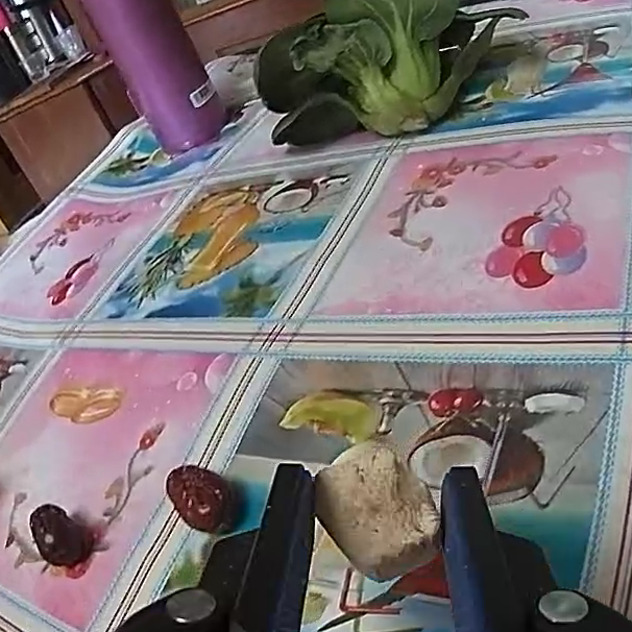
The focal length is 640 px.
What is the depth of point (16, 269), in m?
0.41
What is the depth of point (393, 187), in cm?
31.9
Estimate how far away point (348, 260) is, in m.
0.28
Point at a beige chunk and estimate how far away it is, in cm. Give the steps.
Pixel: (374, 508)
Edge pixels: (337, 544), (419, 481)
Apparent size = √((419 - 337)² + (544 - 481)²) = 103 px
Real size ≈ 2.0 cm
Distance from the camera = focal length · real size / apparent size = 640 · 2.0 / 103 = 12.4 cm
